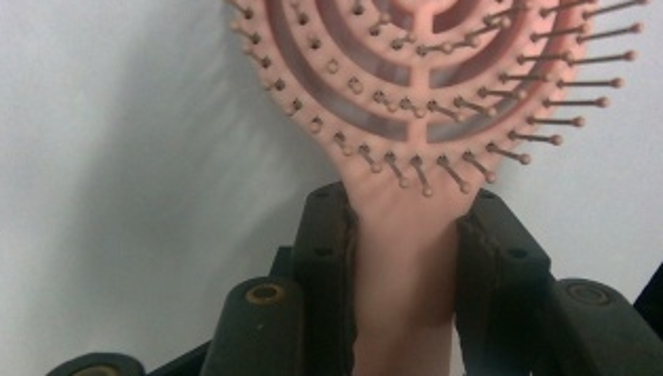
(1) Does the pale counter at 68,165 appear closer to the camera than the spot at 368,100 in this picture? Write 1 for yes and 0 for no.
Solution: 0
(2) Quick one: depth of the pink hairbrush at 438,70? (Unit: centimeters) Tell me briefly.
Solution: 7.7 cm or so.
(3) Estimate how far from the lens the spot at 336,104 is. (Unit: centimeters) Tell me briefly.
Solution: Around 7.7 cm.
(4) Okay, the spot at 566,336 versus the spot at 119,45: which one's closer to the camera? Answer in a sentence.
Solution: That's the spot at 566,336.
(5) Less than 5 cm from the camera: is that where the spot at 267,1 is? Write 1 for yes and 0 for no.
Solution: 0
